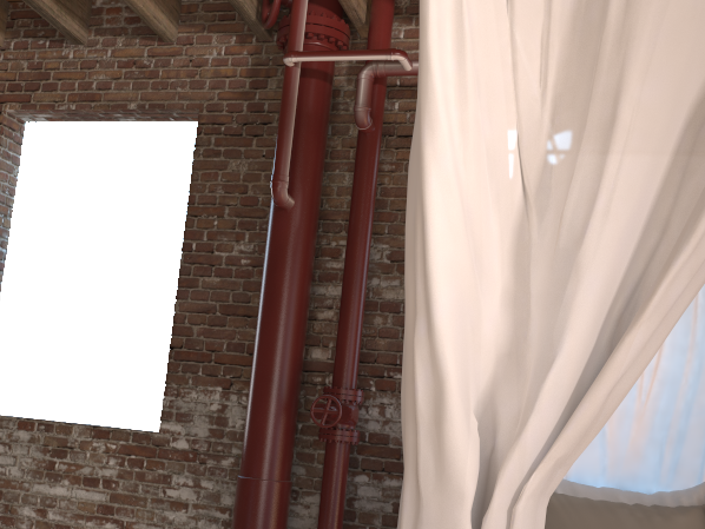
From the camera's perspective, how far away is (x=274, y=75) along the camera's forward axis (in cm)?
573

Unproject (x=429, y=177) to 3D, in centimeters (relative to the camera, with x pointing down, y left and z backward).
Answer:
(-13, -12, -162)

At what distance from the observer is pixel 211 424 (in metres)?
5.46

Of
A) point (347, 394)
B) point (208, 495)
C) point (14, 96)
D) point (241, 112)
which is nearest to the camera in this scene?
point (347, 394)

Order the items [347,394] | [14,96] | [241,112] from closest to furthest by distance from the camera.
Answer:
[347,394]
[241,112]
[14,96]

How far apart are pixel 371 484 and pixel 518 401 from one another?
3.65 meters

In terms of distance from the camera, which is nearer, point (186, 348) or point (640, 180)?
point (640, 180)

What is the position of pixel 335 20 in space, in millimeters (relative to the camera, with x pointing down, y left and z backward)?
(-1246, 94, -5352)

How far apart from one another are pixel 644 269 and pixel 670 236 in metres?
0.06

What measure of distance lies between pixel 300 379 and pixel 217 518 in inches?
34.8

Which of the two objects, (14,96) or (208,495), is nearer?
(208,495)

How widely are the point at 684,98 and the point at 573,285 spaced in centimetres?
34

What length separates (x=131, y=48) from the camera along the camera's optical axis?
603cm

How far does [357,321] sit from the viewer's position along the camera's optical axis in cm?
510

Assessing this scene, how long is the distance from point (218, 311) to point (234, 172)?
2.53 ft

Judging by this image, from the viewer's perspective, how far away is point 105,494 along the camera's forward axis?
5556 mm

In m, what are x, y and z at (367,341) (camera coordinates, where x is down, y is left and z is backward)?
(0.39, -0.08, -5.30)

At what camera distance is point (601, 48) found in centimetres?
162

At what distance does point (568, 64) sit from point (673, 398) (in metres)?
2.22

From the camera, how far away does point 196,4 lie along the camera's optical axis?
19.5 ft

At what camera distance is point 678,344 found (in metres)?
3.63

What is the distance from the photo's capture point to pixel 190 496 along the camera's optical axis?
213 inches

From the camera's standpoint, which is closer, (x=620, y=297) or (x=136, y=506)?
(x=620, y=297)
